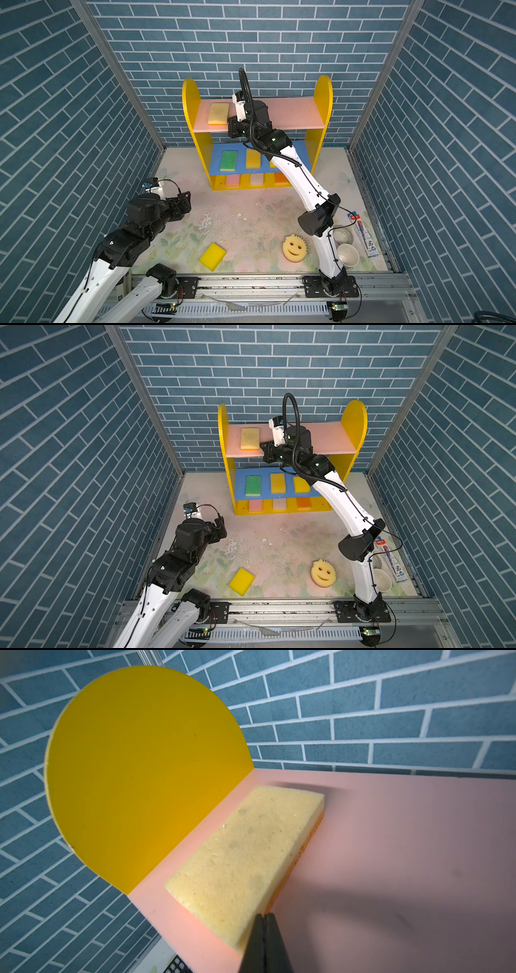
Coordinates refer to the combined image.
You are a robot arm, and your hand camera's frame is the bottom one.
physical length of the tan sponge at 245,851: 11.5 cm
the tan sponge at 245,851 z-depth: 12.6 cm
